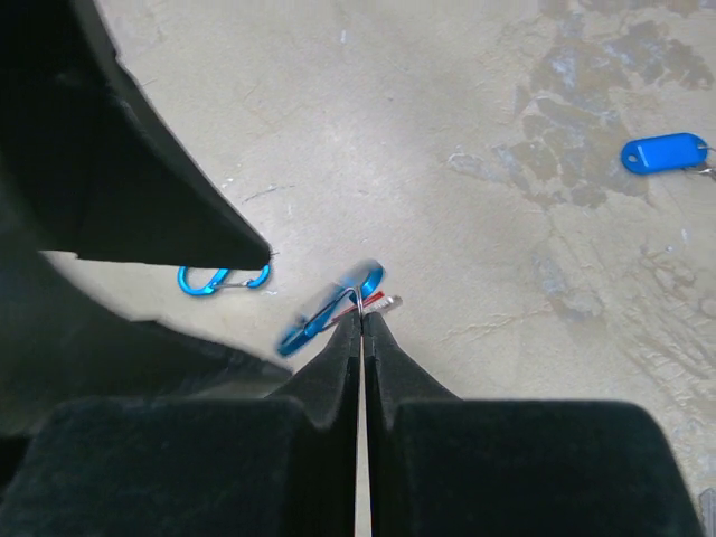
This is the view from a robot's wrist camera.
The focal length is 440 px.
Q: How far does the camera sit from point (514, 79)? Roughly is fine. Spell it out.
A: two hundred sixty-eight millimetres
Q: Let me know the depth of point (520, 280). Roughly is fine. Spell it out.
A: two hundred forty-three millimetres
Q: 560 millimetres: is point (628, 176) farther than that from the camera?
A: no
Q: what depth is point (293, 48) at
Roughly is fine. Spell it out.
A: two hundred seventy-six millimetres
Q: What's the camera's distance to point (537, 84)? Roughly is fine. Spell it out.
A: two hundred sixty-seven millimetres
